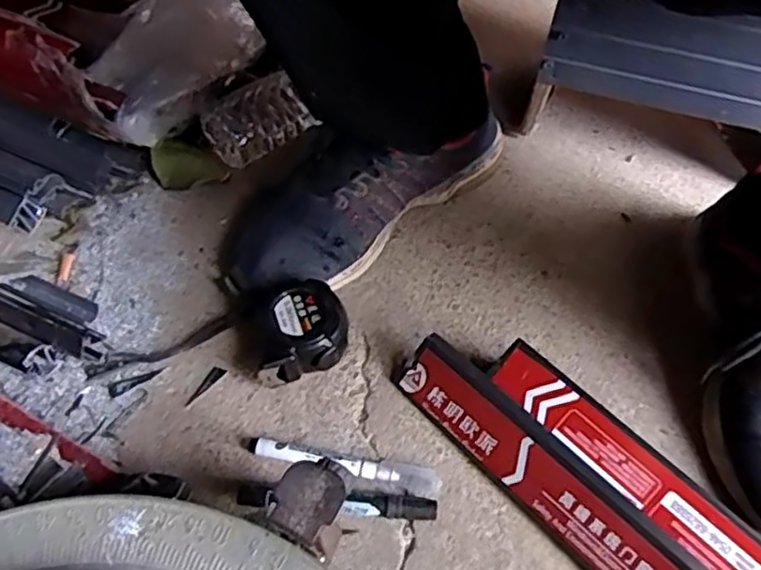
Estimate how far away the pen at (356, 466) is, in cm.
45.3
